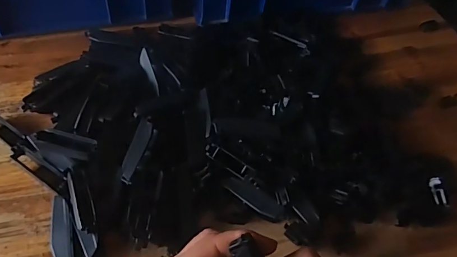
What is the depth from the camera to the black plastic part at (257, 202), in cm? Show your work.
Opposite edges: (224, 178), (284, 218)
Actual size across the line of sight ≈ 7.0 cm
Size in the image = √((284 − 224)² + (218 − 178)²) = 72 px
Focal length ≈ 390 px
Depth = focal length × actual size / size in the image = 390 × 7.0 / 72 = 37.9 cm
